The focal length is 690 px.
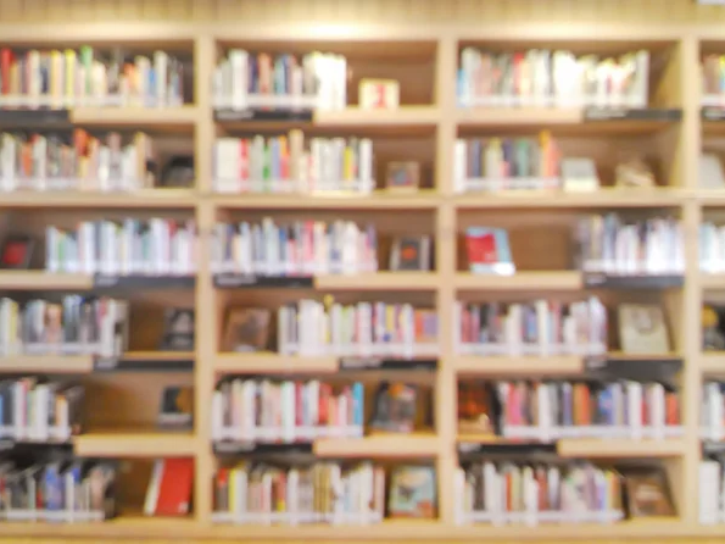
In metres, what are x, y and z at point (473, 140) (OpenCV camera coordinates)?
(0.56, -0.66, 3.48)

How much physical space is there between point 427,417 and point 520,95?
5.66 feet

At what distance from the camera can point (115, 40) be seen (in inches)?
133

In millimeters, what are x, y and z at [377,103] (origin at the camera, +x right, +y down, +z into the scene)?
(73, -839, 3416)

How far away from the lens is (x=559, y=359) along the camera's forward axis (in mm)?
3312

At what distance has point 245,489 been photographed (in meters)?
3.33

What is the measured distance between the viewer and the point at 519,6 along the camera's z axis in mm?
3511

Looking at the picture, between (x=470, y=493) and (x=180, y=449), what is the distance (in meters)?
1.42

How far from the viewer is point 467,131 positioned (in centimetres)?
356

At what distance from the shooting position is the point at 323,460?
3.60 meters

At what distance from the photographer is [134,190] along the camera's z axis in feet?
10.9

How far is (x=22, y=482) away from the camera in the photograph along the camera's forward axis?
10.9 ft

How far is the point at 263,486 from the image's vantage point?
10.9 ft

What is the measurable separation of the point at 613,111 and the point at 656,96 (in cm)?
51

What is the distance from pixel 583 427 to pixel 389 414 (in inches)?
37.1

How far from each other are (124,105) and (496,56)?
6.17ft

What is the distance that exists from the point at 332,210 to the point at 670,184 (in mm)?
1736

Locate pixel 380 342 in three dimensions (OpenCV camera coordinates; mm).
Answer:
(89, 340, 3334)
